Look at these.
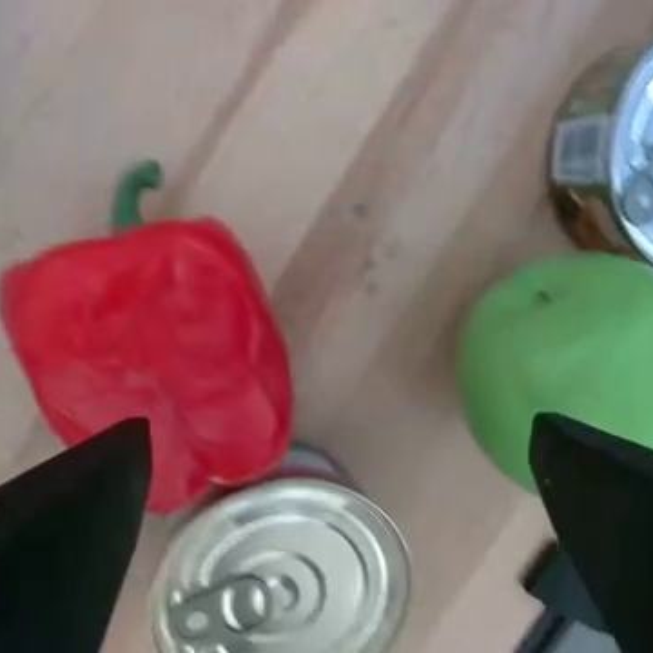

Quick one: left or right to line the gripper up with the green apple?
right
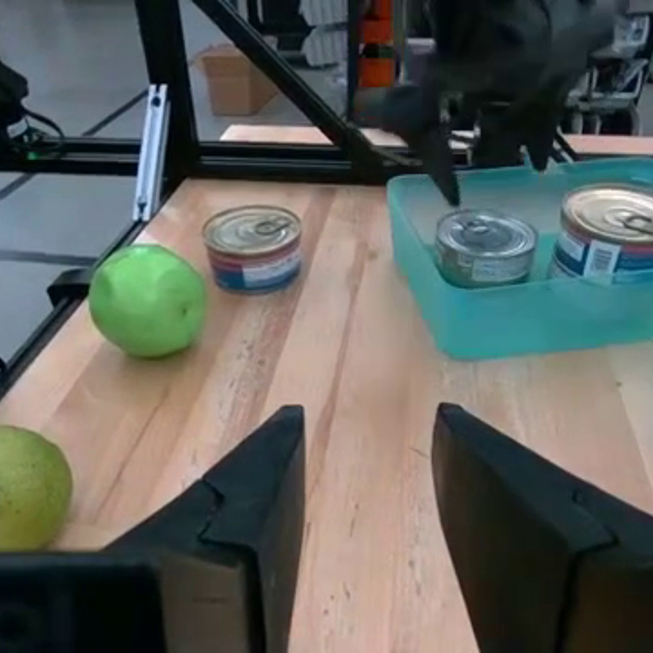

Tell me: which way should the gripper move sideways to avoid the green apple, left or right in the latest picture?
right
